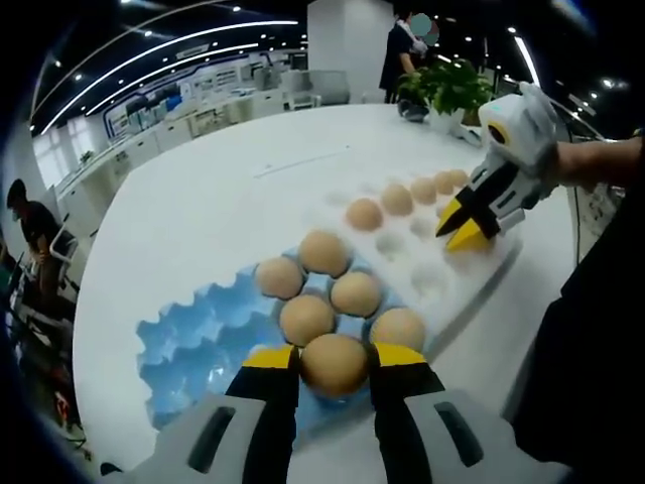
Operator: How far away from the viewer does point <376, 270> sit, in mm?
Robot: 190 mm.
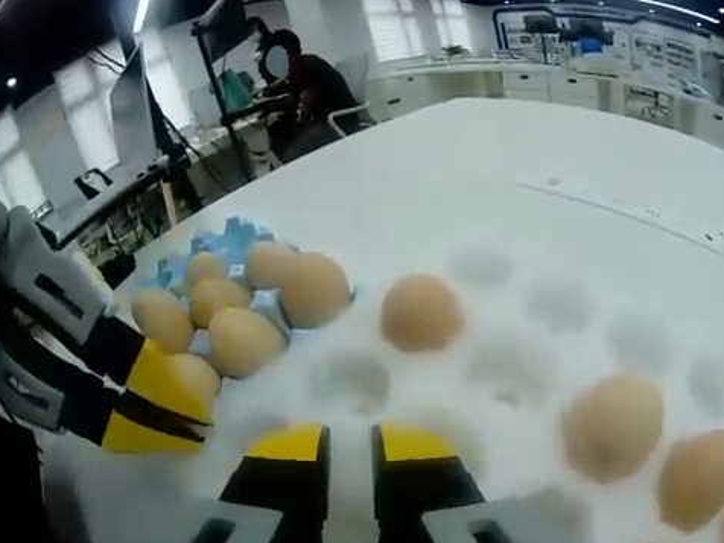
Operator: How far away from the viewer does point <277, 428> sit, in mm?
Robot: 126 mm.
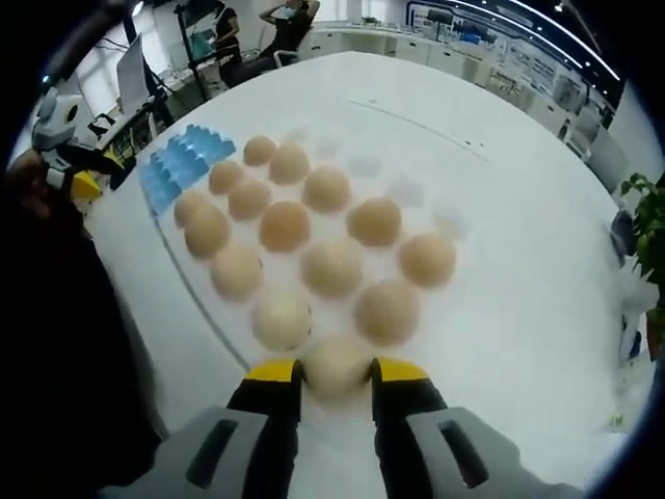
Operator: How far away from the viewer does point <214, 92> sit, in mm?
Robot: 1525 mm.
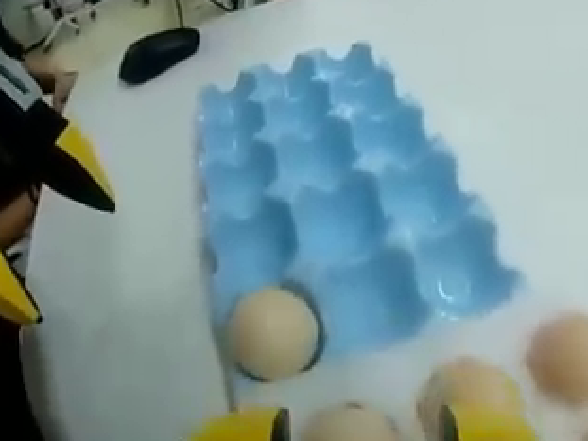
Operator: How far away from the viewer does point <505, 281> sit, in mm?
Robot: 169 mm.
